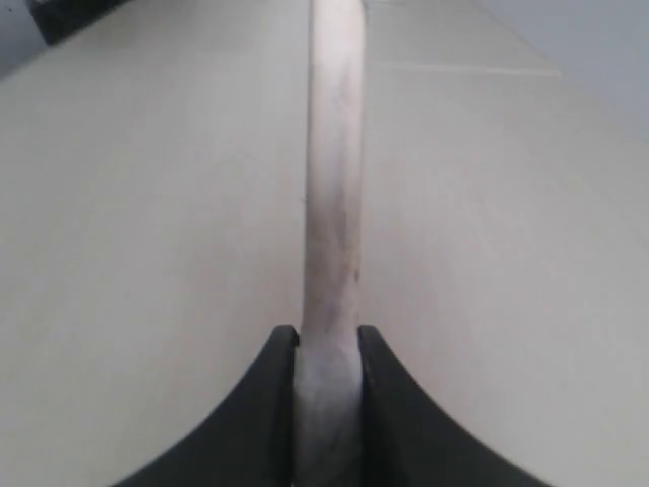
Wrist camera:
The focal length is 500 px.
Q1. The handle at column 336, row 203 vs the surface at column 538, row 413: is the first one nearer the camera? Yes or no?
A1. yes

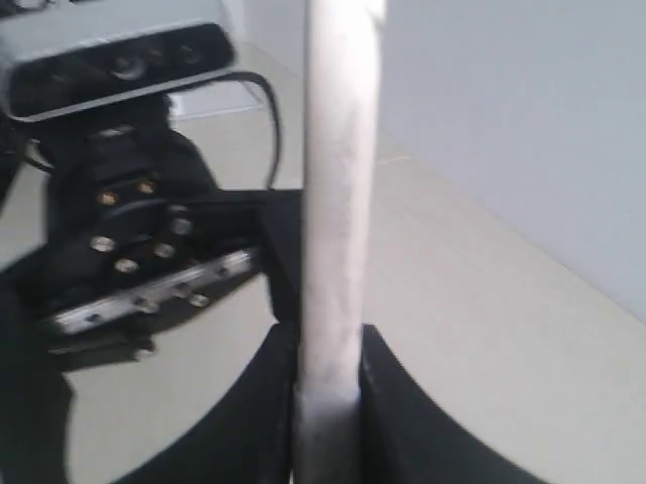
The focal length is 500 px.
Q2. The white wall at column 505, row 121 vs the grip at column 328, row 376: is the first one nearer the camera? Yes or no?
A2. no

